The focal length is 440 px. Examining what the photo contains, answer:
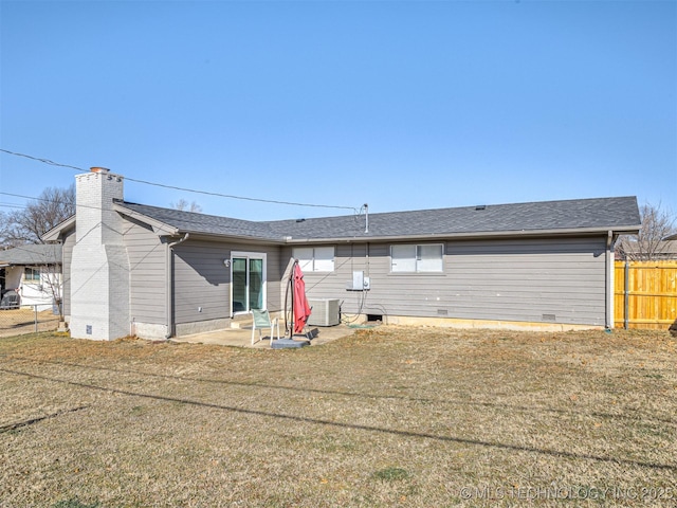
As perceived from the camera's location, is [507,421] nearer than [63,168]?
Yes

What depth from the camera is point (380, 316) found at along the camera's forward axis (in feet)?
46.3

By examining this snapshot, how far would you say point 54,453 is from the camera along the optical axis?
4.14 meters

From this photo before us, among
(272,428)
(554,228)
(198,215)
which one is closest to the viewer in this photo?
(272,428)

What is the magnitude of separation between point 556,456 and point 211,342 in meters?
8.45

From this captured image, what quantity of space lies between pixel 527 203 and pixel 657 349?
670cm

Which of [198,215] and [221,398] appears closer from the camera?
[221,398]

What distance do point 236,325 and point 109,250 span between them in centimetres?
396

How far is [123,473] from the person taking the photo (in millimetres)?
3676

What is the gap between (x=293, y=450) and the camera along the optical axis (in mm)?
4160

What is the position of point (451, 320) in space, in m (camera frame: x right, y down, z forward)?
(3.33, 1.95, 12.99)

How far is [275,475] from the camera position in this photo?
143 inches

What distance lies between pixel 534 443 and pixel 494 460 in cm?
62

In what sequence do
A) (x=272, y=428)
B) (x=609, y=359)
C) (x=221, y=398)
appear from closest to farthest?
(x=272, y=428) → (x=221, y=398) → (x=609, y=359)

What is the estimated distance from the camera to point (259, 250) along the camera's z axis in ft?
47.7

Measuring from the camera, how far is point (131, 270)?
38.7ft

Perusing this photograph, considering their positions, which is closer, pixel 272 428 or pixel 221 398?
pixel 272 428

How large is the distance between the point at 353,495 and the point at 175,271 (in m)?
9.14

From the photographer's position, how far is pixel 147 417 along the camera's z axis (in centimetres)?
517

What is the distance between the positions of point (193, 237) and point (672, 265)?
12893mm

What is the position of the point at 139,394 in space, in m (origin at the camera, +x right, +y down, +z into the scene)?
(-2.84, 1.99, 6.26)

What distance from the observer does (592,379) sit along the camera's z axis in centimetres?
673

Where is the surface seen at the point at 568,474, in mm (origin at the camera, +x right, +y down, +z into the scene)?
(1854, 1778, 3545)
